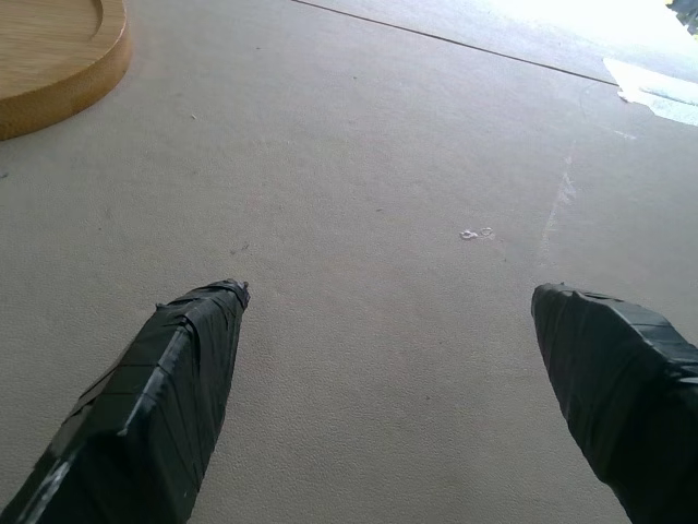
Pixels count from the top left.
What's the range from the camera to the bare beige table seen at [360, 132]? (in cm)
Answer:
17.5 centimetres.
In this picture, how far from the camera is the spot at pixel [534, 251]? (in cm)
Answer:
The depth is 15.3 centimetres.
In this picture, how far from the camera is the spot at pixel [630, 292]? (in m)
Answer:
Approximately 0.148 metres.
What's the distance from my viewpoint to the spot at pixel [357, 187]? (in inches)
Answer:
The depth is 6.1 inches.
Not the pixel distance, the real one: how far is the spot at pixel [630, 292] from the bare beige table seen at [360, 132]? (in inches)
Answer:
~4.5 inches
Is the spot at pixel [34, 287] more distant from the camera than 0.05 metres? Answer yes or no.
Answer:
Yes.
